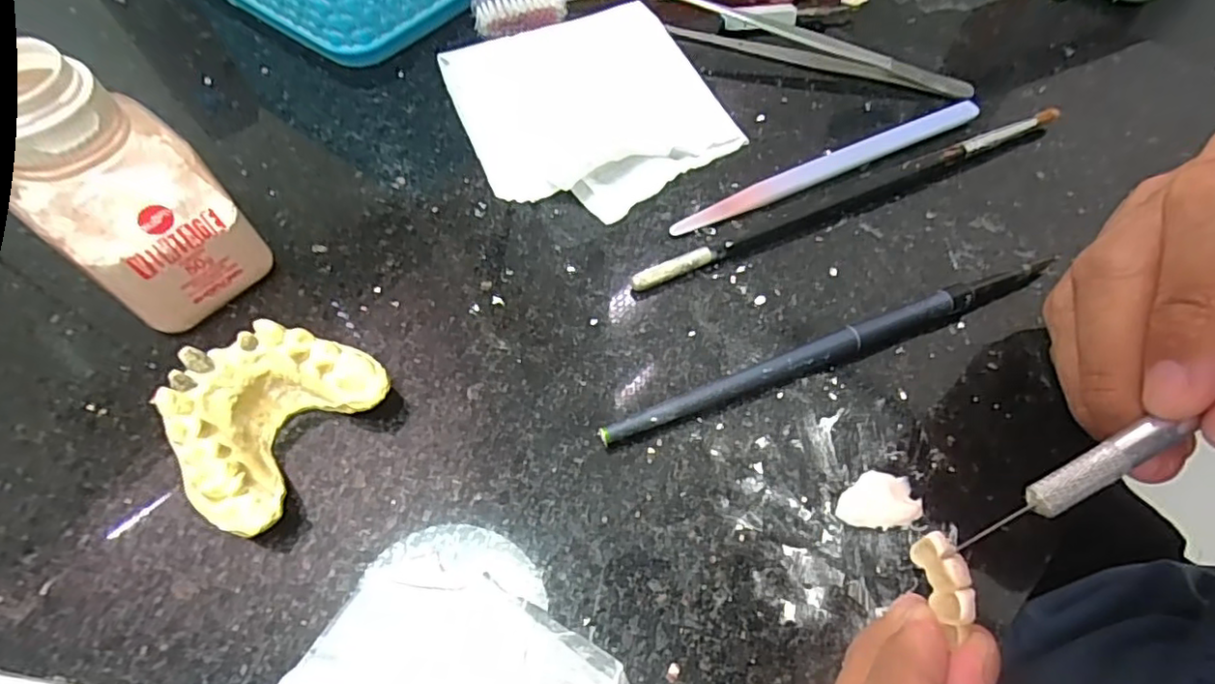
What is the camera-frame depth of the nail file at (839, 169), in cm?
22.9
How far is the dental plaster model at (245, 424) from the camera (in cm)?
16.2
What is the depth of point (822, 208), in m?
0.220
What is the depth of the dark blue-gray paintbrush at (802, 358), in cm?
19.1
